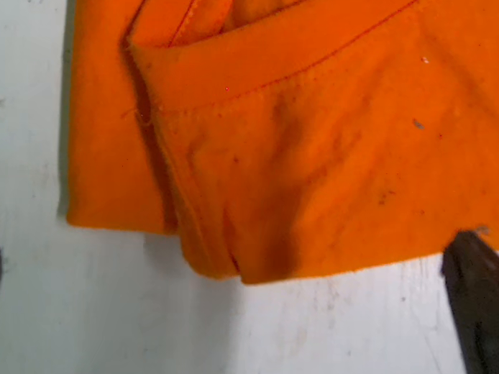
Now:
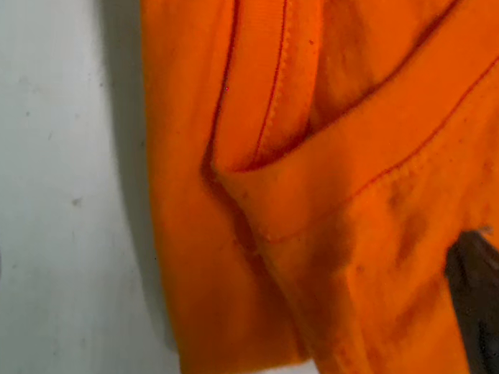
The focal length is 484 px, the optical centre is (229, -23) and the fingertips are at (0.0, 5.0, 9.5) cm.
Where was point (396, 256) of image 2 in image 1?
[271, 156]
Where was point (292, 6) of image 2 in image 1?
out of view
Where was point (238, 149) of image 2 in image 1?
[154, 33]
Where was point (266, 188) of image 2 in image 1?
[168, 64]
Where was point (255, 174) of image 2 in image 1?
[161, 50]
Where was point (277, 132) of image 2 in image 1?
[192, 30]
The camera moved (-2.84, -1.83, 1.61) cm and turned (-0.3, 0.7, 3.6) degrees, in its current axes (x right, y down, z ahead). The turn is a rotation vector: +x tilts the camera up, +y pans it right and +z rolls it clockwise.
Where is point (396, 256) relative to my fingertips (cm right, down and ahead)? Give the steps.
Match in image 1: (271, 156)
Lens distortion: small
Without the rotation = (271, 156) rotated by (0.3, -0.7, -3.6) degrees = (276, 150)
Shift in x = 276 - 396 = -120 px
Pixels from centre = 276 - 229 = 47 px
Depth = (focal length · move right - pixels from centre · move ahead) / shift = (484 · (-2.84) - 47 · 1.61) / (-120) = (-1374.56 - 75.67) / (-120) = -1450.23 / (-120) = 12.1 cm
Right of the camera ≈ 4.2 cm
Down from the camera ≈ 6.6 cm
Offset = (right, down, depth) - fingertips = (4.2, 6.6, 12.1) - (0.0, 5.0, 9.5) = (4.2, 1.6, 2.6) cm
Between the fingers? no
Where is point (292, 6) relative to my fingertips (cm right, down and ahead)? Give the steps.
Match in image 1: out of view, so can't triangulate
Depth by eye ≈ 13.0 cm
Right of the camera = (x - centre x) · depth / focal length = (292 - 229) · 13.0 / 484 = 1.7 cm
Down from the camera = (y - centre y) · depth / focal length = (6 - (-23)) · 13.0 / 484 = 0.8 cm
Offset = (right, down, depth) - fingertips = (1.7, 0.8, 13.0) - (0.0, 5.0, 9.5) = (1.7, -4.2, 3.5) cm
Between the fingers? no
